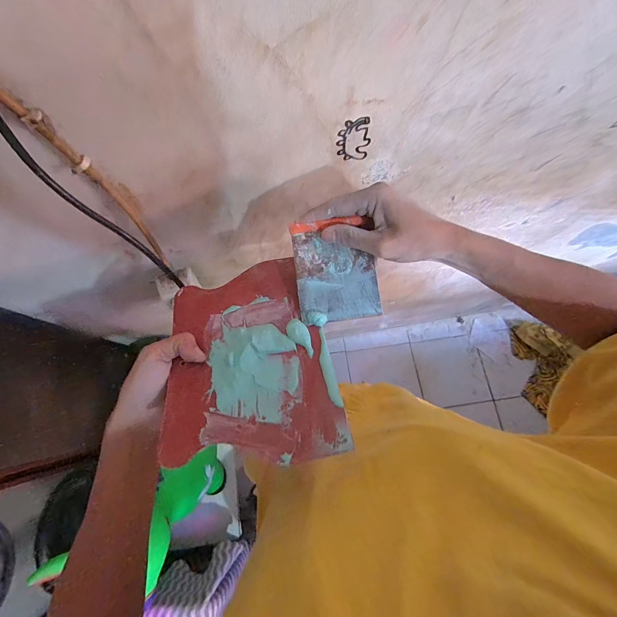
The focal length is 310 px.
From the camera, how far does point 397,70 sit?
0.26m

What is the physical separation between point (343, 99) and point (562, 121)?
0.880 feet

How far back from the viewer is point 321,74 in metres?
0.25

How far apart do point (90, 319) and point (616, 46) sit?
857 millimetres

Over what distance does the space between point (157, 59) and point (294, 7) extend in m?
0.10

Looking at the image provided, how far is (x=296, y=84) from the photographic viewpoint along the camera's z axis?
258mm

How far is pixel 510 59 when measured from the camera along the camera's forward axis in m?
0.27

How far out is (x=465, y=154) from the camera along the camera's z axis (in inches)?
14.67

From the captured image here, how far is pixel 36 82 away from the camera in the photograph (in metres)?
0.23

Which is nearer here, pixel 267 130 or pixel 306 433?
pixel 306 433

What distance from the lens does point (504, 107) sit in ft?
1.03

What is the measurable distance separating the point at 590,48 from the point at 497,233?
0.34m

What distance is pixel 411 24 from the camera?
0.23 meters

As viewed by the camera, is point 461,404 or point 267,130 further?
point 461,404

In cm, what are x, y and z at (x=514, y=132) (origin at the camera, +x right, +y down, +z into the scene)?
(23.1, -19.8, 34.8)

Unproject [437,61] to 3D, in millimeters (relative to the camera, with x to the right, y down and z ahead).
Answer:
(107, -206, 258)

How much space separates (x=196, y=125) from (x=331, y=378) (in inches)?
10.12

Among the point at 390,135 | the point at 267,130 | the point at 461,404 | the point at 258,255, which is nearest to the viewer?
the point at 267,130

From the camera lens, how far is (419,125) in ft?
1.06

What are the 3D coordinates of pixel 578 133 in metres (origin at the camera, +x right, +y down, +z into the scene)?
(0.324, -0.210, 0.372)

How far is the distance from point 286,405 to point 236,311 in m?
0.11

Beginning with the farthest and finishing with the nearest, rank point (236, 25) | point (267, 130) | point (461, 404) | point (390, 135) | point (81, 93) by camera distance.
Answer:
point (461, 404) > point (390, 135) > point (267, 130) > point (81, 93) > point (236, 25)
